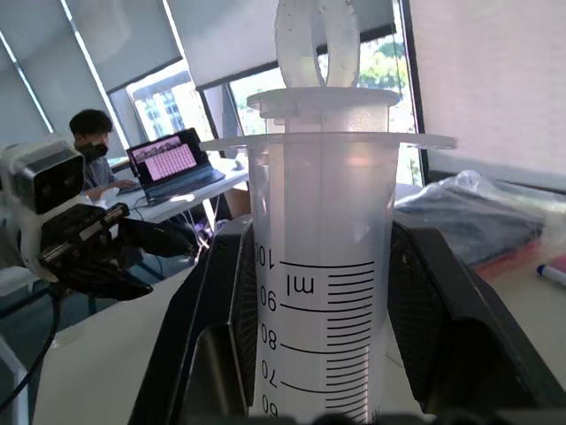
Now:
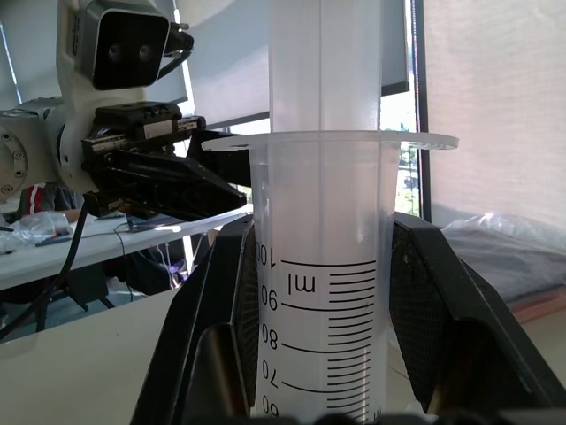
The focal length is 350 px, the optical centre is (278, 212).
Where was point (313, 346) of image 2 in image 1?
moved
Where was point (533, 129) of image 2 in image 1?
[525, 70]
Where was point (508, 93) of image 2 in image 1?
[499, 32]
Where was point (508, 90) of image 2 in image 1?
[498, 29]
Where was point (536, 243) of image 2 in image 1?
[504, 208]
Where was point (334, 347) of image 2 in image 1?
moved
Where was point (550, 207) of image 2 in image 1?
[543, 150]
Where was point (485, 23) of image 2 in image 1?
out of view
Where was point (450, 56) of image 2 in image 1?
out of view
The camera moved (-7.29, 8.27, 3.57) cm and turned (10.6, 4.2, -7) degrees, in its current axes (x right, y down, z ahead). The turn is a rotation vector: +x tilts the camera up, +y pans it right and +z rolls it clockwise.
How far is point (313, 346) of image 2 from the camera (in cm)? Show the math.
Same point in image 1: it moved, so can't triangulate
Depth ≈ 8.2 cm
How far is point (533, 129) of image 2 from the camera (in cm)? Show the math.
Same point in image 1: (525, 70)
Lens distortion: small
Corrected for the turn = (525, 70) rotated by (-10.6, -4.2, 7) degrees = (488, 172)
Parallax in x = 488 − 533 = -45 px
Pixels from centre = 488 − 278 = 210 px
Depth = (focal length × move right − pixels from centre × move ahead) ÷ parallax = (350 × (-7.29) − 210 × 3.57) ÷ (-45) = (-2551.5 − 749.7) ÷ (-45) = -3301.2 ÷ (-45) = 73.4 cm
